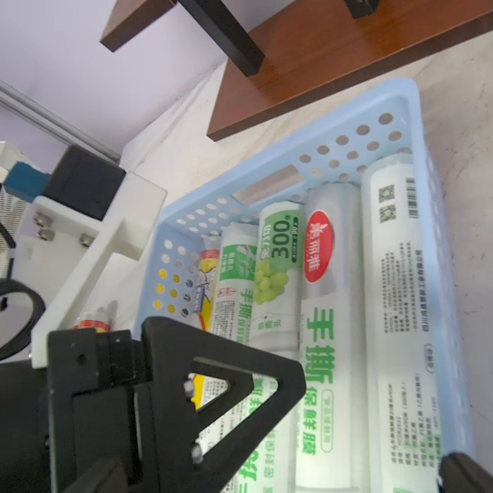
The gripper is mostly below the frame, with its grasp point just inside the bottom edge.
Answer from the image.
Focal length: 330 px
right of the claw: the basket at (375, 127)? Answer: yes
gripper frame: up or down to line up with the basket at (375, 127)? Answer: up
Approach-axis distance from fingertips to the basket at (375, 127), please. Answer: 16.5 centimeters
